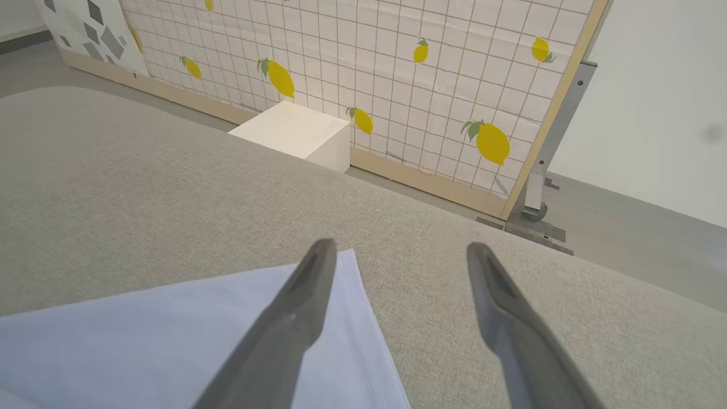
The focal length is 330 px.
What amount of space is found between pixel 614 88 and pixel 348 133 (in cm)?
63.5

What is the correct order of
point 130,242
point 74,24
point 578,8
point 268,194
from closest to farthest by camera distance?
point 130,242 → point 268,194 → point 578,8 → point 74,24

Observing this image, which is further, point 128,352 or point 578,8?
point 578,8

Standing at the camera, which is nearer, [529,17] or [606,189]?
[529,17]

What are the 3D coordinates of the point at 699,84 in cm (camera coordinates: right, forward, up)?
(68.3, 61.7, 24.7)

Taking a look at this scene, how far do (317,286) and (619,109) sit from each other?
0.89 m

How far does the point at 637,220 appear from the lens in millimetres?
842

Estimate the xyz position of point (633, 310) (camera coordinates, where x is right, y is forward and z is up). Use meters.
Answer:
(0.231, 0.261, -0.090)

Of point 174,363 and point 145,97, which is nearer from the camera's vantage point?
point 174,363

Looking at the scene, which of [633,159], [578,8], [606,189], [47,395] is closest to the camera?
[47,395]

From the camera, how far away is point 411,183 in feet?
3.02

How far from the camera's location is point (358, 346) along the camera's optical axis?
220mm

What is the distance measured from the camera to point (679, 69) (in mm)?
623

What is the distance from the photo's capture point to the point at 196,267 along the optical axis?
0.26 m

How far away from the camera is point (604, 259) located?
77.8cm

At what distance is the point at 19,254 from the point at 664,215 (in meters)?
1.18

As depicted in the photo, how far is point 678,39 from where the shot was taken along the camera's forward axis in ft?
1.96

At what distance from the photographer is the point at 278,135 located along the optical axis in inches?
32.99

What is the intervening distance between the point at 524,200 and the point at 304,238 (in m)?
0.68

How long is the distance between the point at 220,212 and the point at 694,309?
0.44m

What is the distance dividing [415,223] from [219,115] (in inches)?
40.42

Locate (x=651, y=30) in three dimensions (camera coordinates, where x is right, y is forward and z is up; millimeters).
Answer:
(566, 612, 345)

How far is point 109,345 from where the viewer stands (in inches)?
8.49
